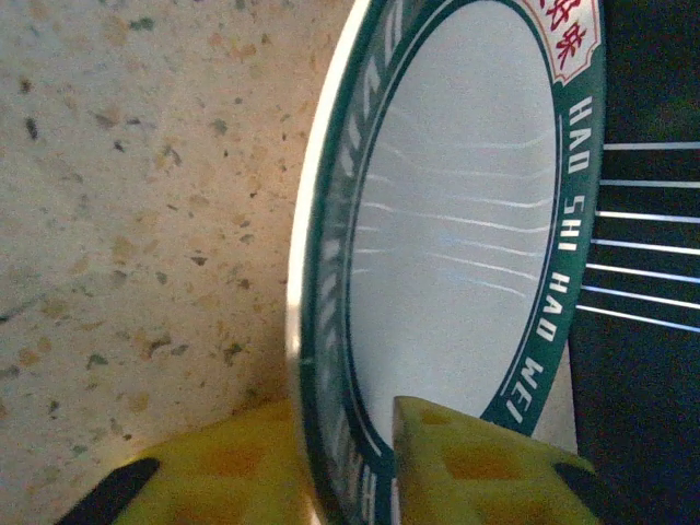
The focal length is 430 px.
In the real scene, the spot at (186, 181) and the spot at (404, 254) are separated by 6.0 cm, point to point.
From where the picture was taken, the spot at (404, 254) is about 11.0 cm away.
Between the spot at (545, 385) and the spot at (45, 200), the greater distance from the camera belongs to the spot at (545, 385).
